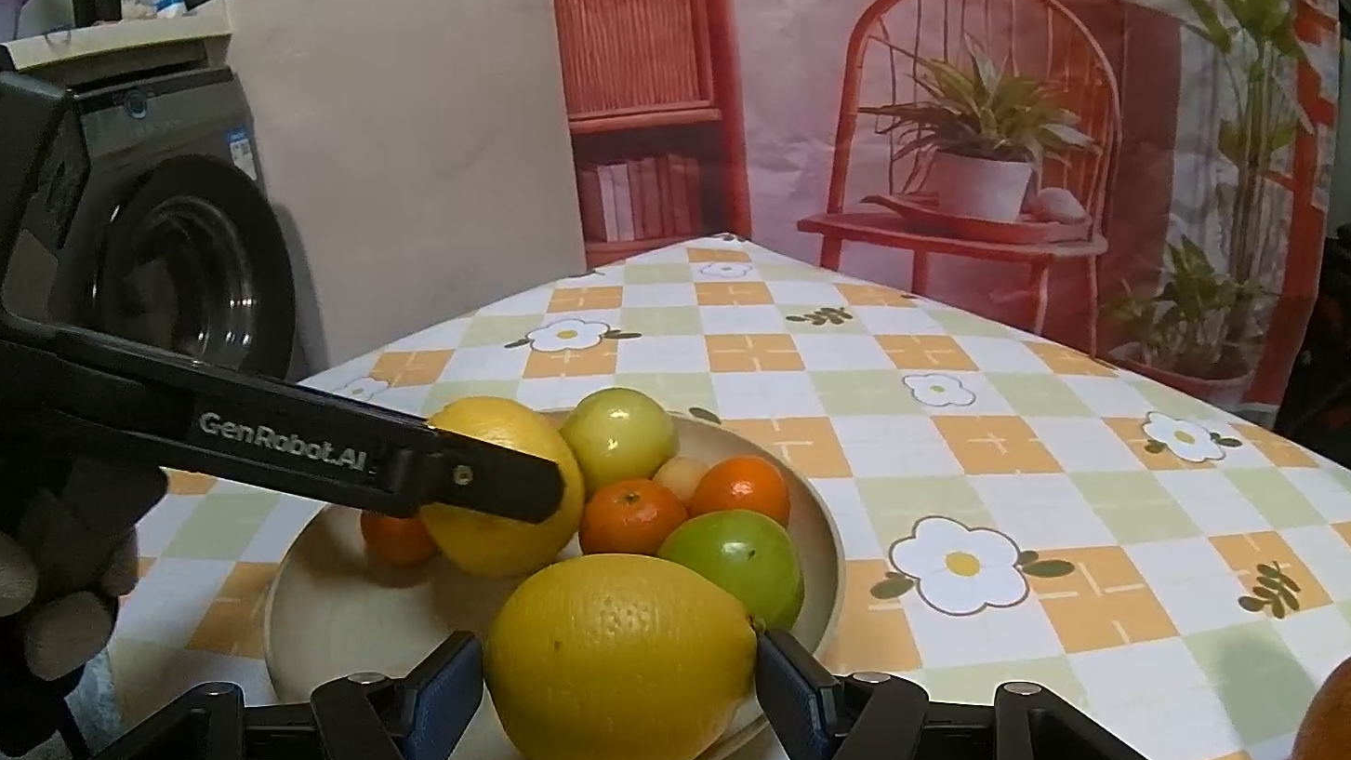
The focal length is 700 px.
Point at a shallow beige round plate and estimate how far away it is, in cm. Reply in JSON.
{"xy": [316, 605], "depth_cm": 23.6}
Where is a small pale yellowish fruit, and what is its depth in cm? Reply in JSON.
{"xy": [682, 473], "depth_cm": 25.9}
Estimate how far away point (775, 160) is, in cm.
77.2
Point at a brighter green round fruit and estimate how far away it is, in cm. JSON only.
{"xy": [735, 564], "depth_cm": 19.2}
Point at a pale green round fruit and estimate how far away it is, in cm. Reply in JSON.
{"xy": [618, 438], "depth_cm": 26.0}
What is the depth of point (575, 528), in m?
0.22
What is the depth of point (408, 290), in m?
1.24
